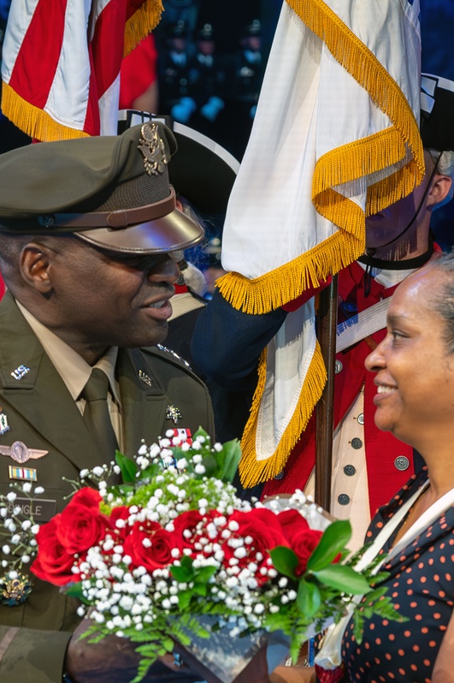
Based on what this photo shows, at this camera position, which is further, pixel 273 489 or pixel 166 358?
pixel 273 489

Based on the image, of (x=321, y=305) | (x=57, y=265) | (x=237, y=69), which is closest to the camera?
(x=57, y=265)

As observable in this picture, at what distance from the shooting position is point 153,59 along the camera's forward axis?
5.54 m

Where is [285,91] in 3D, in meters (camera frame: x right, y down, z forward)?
(0.14, -0.59, 3.42)

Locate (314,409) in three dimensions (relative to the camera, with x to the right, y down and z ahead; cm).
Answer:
(21, 16, 341)

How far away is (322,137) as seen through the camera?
11.0ft

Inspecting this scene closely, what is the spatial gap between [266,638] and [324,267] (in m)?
1.57

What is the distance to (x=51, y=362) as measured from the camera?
2.31 metres

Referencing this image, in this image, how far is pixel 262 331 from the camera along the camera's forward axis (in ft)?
11.0

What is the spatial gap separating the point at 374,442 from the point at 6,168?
145 centimetres

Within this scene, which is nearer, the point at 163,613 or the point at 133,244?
the point at 163,613

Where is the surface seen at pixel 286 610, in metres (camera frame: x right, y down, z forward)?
(0.07, 0.33, 1.80)

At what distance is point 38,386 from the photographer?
7.41 ft

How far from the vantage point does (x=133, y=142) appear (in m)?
2.33

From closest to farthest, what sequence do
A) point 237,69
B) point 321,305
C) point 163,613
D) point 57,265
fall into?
point 163,613, point 57,265, point 321,305, point 237,69

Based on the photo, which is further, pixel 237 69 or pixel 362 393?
pixel 237 69

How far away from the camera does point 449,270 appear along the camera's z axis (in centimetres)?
212

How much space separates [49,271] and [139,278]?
0.14 m

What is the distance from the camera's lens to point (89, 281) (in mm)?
2275

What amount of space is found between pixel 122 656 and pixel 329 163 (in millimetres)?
1683

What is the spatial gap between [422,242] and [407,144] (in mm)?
307

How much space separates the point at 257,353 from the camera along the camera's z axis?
11.2ft

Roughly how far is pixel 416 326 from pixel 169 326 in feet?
6.64
